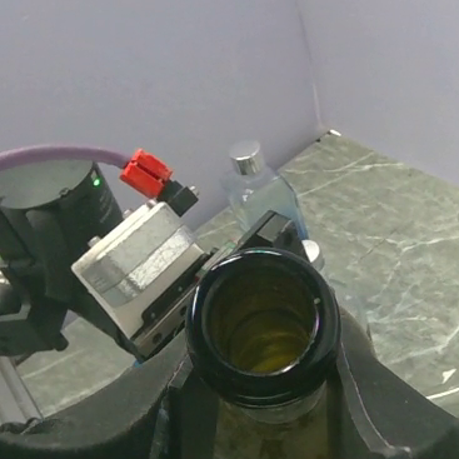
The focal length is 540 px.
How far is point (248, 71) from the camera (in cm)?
94.1
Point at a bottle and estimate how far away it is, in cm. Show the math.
Position in the image: (257, 189)
Edges: (234, 216), (286, 181)
Span in the image = sqrt((286 - 234)^2 + (216 - 181)^2) = 63 px
Actual span: about 6.7 cm
Distance = focal length * actual span / span in the image = 540 * 6.7 / 63 = 57.4 cm
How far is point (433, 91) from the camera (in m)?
0.817
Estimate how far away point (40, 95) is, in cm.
73.2
